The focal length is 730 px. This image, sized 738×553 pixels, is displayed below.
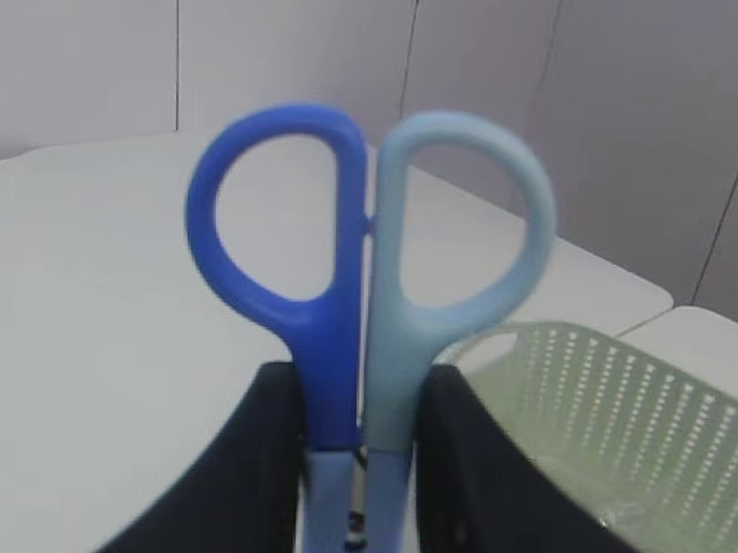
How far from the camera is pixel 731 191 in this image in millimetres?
1181

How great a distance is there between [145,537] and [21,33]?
0.85 m

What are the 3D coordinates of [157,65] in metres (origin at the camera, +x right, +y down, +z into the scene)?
(-0.267, -0.266, 0.898)

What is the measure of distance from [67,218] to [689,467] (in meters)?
0.56

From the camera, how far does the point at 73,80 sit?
84.0cm

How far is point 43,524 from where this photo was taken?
0.39m

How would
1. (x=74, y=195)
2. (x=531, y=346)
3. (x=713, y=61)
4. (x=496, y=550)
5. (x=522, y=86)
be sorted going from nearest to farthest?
(x=496, y=550) → (x=531, y=346) → (x=74, y=195) → (x=713, y=61) → (x=522, y=86)

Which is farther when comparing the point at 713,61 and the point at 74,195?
the point at 713,61

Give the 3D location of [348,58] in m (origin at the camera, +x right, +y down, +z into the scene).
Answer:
(-0.031, -0.333, 1.091)

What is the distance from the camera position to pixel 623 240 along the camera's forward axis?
1349 mm

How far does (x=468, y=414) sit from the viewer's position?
0.10 meters

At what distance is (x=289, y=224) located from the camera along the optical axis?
737 millimetres

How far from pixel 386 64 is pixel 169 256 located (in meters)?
0.63

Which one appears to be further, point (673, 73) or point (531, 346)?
point (673, 73)

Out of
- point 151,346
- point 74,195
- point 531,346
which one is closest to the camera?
point 531,346

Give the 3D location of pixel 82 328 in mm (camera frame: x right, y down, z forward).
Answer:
(-212, 39, 537)

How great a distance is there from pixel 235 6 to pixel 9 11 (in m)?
0.28

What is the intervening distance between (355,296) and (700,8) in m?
1.25

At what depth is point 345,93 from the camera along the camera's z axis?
43.97 inches

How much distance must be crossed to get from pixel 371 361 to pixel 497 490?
0.113ft

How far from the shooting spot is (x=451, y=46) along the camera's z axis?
4.010ft

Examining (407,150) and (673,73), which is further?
(673,73)

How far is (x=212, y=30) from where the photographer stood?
3.033 feet
